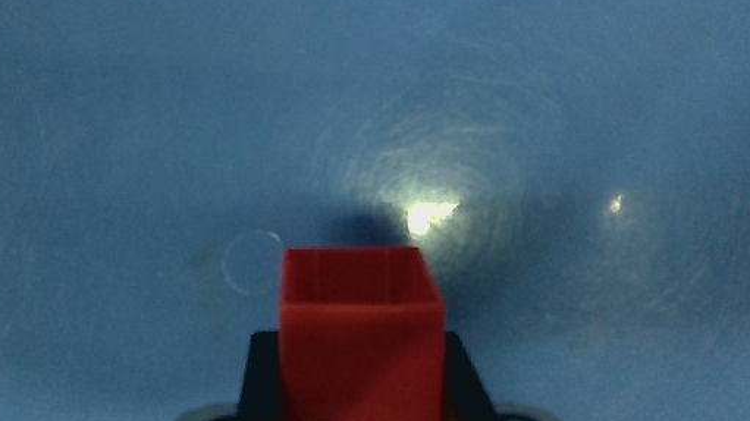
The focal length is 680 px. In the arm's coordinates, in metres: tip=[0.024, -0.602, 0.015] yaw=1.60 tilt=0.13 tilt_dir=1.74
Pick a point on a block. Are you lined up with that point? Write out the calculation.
Block: pixel (360, 349)
Where the gripper would land: (361, 368)
Gap right in the image ≈ -0.006 m
Gap up in the image ≈ 0.016 m
Image right, in the arm's axes = (cos(yaw), sin(yaw)) = (cos(1.60), sin(1.60)) = (-0.029, 1.000)
Image up, in the arm's axes = (-sin(yaw), cos(yaw)) = (-1.000, -0.029)
Move = gap right × image right + gap up × image up = -0.006 × (-0.029, 1.000) + 0.016 × (-1.000, -0.029) = (-0.016, -0.006) m
Target = tip + move = (0.024, -0.602) + (-0.016, -0.006) = (0.008, -0.608) m
Distance to move = √((-0.016)² + (-0.006)²) = 0.017 m
Lined up (within 0.02 m)? 0.017 < 0.02, so yes
